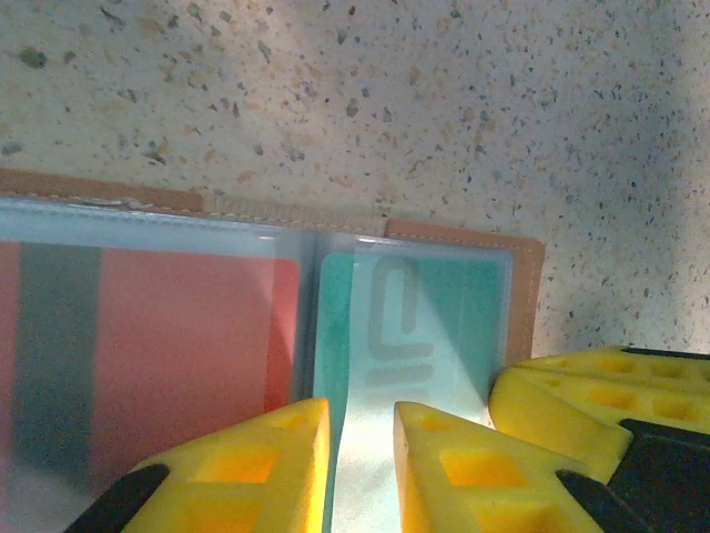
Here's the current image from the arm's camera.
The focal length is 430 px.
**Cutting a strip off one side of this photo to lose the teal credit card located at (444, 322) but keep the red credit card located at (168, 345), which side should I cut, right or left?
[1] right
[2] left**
1

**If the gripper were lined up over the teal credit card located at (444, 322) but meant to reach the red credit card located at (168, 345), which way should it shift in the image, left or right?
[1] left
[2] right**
1

